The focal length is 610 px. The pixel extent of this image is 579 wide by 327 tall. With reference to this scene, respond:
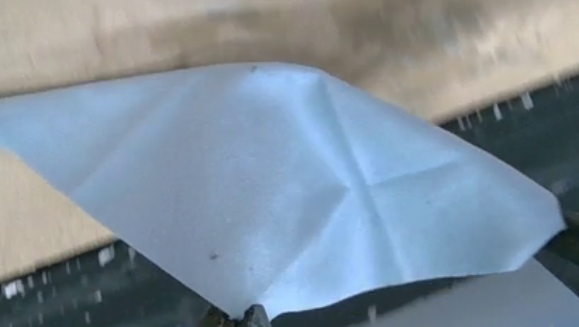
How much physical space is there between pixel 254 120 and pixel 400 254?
0.181 ft

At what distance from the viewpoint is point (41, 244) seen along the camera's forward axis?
19.7cm

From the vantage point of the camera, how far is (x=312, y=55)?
0.634ft

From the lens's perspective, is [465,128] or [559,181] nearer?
[465,128]

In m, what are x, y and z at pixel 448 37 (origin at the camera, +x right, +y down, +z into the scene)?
(0.054, -0.043, 0.212)

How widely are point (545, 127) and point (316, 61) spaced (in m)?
0.123

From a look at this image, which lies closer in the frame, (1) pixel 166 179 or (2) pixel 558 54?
(1) pixel 166 179

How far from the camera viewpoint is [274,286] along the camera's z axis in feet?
0.511

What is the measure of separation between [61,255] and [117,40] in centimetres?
8.3

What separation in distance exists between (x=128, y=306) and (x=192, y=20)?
118 mm

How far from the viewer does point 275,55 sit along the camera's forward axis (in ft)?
0.614

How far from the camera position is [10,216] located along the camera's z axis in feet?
0.606

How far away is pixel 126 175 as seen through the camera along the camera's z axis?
16.5cm

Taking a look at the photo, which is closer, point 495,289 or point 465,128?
point 465,128

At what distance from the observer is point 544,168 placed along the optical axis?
0.923 feet

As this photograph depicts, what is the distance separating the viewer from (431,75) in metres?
0.220

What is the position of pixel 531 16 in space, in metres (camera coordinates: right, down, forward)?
(0.086, -0.052, 0.222)

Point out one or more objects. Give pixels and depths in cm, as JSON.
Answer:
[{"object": "cloth", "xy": [269, 183], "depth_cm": 16.0}]
